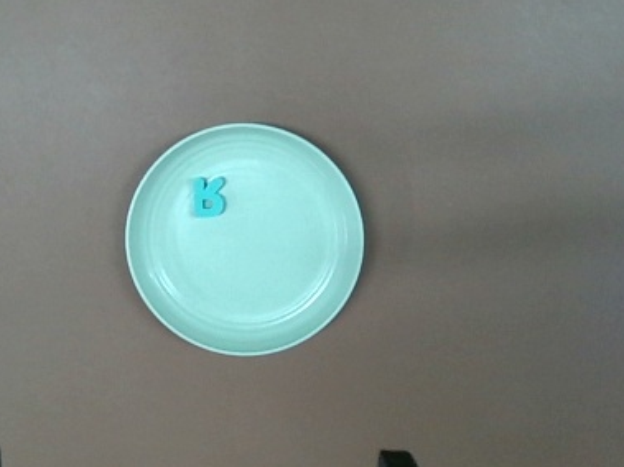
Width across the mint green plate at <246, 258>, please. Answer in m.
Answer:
0.201 metres
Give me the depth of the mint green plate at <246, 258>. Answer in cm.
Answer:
56.1 centimetres
